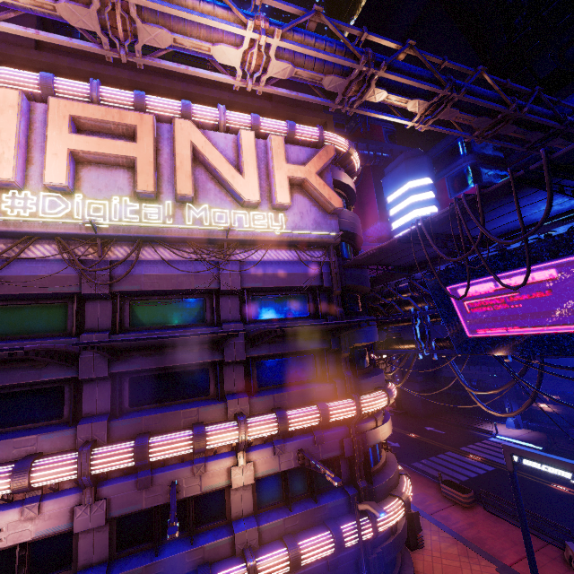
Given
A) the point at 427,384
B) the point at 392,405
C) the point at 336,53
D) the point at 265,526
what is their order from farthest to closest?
1. the point at 392,405
2. the point at 427,384
3. the point at 336,53
4. the point at 265,526

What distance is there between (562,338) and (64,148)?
18.9m

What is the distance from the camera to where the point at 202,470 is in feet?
35.0

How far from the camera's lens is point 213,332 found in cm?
784

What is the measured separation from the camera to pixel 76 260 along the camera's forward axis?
10.1 m

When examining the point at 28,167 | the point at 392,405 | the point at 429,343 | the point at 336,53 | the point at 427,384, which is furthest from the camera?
the point at 392,405

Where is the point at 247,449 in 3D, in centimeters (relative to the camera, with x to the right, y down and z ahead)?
(-160, 654, 1152)

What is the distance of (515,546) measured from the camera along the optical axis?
15711 mm

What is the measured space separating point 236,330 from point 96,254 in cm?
679

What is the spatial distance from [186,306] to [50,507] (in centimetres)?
767

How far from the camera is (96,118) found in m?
10.4

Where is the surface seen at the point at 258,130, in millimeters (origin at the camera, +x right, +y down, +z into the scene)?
(-1371, -7596, 13930)

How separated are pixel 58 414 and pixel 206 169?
35.3 feet

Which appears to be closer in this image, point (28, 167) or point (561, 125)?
point (28, 167)

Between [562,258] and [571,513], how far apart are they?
19483 millimetres

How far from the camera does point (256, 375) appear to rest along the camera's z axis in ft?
41.7

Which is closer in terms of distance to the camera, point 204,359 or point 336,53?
point 204,359

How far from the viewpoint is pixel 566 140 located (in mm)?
20422

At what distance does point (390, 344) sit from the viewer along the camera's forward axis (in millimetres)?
20047

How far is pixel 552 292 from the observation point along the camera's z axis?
10281mm

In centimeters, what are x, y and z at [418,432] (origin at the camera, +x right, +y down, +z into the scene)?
(1588, 1761, 3469)

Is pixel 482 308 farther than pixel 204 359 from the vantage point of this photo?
Yes

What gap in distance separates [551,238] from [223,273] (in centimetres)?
1211
